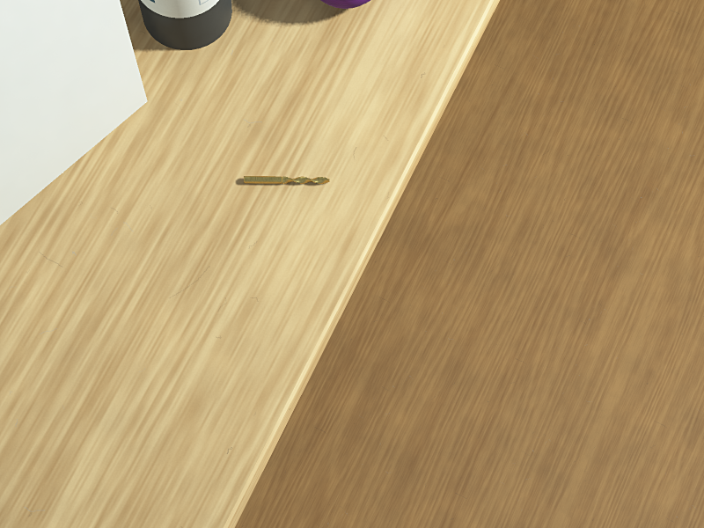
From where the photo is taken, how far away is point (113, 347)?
30.60 inches

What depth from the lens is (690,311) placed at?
5.532ft

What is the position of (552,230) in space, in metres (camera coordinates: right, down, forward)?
(0.268, -0.045, 1.724)

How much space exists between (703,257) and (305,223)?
103.4cm

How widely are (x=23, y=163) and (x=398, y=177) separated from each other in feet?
0.761

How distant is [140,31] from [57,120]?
4.64 inches

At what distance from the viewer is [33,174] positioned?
0.791 meters

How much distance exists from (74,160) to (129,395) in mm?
159

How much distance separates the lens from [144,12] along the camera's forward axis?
0.830 m

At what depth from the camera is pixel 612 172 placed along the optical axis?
1.757m

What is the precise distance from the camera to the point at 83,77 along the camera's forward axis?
29.68 inches

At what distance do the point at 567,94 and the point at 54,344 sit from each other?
3.818 feet

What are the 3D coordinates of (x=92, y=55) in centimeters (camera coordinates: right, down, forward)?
(-15.0, -12.1, 74.5)

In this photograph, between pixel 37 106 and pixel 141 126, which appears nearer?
pixel 37 106

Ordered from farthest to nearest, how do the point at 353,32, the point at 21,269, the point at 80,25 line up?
the point at 353,32 → the point at 21,269 → the point at 80,25

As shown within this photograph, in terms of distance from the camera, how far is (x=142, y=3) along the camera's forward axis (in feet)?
2.696

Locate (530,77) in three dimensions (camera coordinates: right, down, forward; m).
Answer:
(0.250, -0.263, 1.807)

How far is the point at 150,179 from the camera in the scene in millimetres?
817

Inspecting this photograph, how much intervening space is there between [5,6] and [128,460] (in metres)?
0.270

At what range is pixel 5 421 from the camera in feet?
2.492

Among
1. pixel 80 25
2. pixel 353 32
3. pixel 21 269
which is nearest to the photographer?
pixel 80 25

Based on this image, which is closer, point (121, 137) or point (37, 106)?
point (37, 106)
